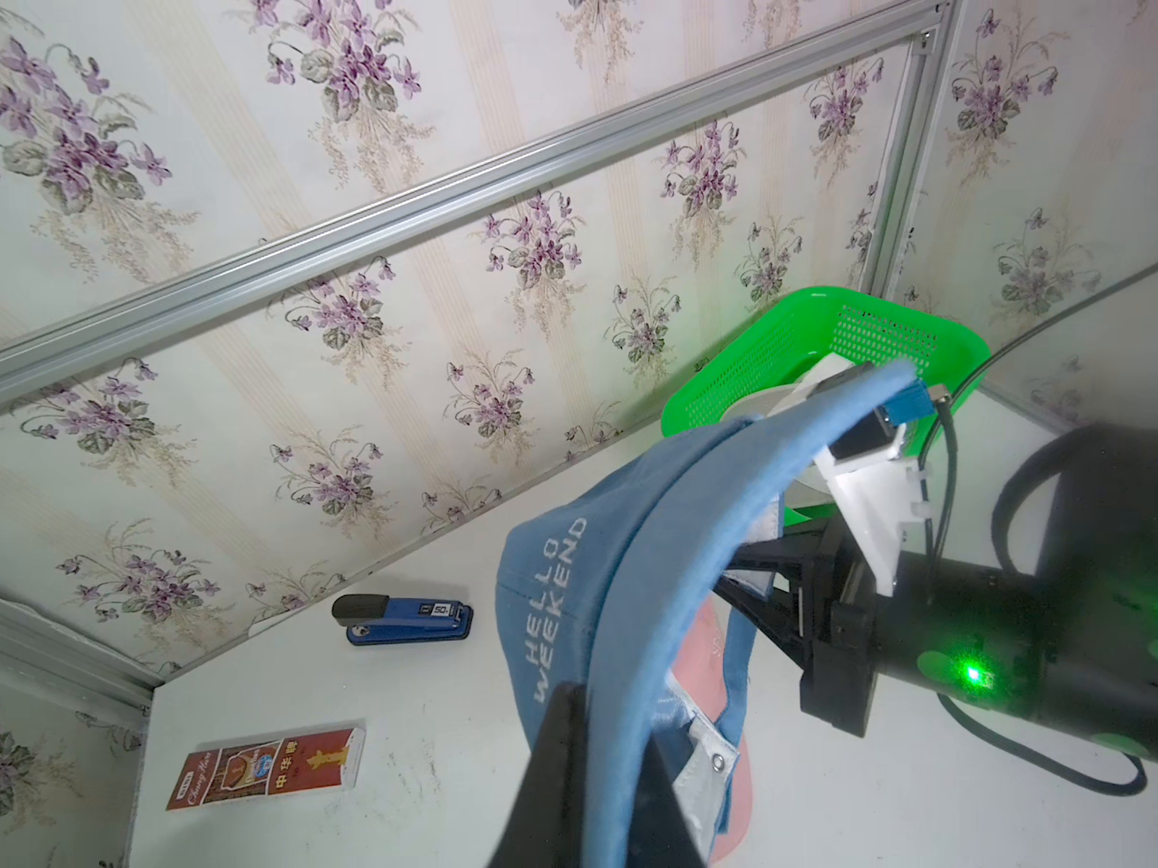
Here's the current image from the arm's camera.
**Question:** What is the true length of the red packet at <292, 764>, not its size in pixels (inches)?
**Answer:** 7.8

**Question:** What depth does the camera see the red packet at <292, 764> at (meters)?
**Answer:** 0.498

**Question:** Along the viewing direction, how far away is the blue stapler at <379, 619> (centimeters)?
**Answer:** 55.3

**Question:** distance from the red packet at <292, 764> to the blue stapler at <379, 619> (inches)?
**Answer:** 5.7

